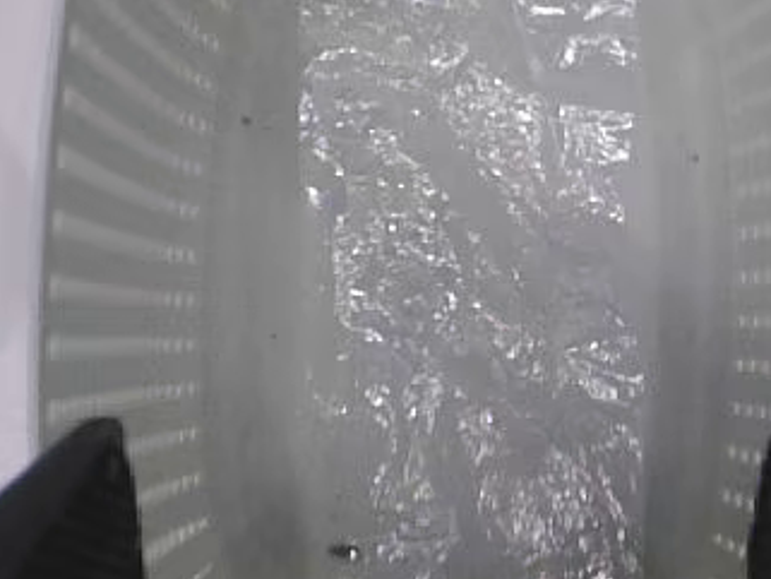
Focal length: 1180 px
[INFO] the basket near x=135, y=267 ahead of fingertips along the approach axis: 5.0 inches.
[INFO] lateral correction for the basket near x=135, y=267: Left.
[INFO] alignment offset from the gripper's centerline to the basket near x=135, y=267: Left: 2.5 inches and down: 1.7 inches.
